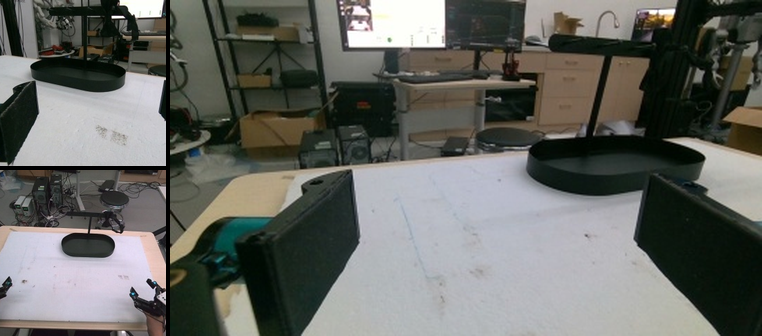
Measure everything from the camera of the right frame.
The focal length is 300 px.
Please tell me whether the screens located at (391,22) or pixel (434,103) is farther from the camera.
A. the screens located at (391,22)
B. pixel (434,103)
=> B
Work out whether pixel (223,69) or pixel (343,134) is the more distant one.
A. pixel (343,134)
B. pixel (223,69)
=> B
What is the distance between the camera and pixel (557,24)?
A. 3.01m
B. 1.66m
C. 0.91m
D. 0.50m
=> A
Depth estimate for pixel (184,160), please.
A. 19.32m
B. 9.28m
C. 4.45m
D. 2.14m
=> D
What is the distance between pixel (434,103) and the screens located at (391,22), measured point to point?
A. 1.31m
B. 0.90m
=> B
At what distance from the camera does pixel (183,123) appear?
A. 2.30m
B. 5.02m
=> A
